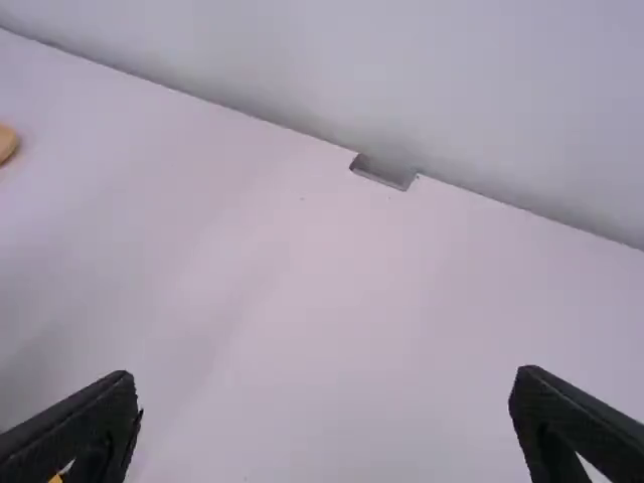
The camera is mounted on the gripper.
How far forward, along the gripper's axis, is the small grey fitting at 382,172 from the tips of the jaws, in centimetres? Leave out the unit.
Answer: 33.2
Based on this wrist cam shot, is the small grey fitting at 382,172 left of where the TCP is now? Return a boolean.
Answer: false
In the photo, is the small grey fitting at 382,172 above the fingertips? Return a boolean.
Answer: true
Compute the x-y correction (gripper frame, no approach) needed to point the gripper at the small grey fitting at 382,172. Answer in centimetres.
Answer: 5.9 to the right / 3.7 down
